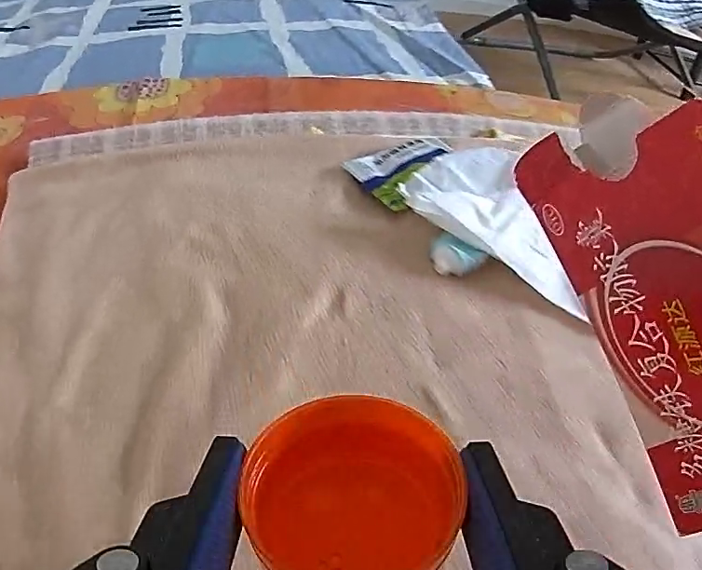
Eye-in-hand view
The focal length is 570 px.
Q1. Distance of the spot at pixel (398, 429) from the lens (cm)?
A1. 11.9

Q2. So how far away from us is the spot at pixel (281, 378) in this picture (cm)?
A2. 30.7

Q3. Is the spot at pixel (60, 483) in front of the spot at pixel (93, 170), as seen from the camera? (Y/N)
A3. Y

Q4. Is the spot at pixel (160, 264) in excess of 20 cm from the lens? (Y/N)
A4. Y

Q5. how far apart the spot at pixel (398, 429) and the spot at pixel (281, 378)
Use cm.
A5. 19.4

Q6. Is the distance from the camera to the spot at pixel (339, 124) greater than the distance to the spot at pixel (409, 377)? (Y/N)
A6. Y

